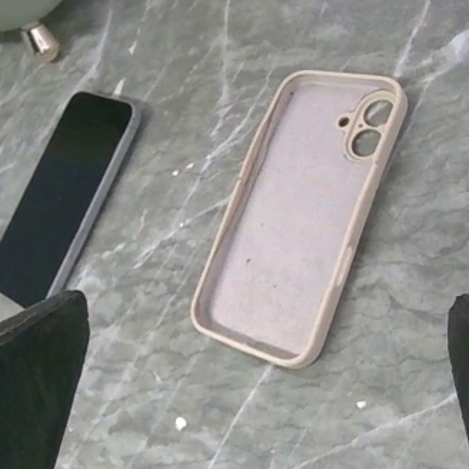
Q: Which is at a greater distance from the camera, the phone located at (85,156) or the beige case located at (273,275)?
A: It would be the phone.
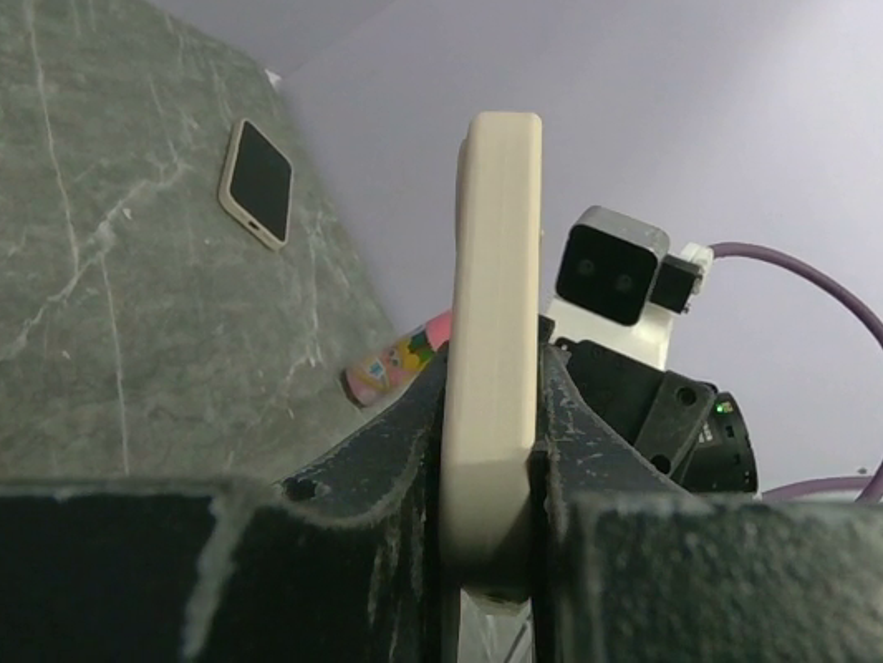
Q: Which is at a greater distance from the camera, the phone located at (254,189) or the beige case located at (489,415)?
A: It would be the phone.
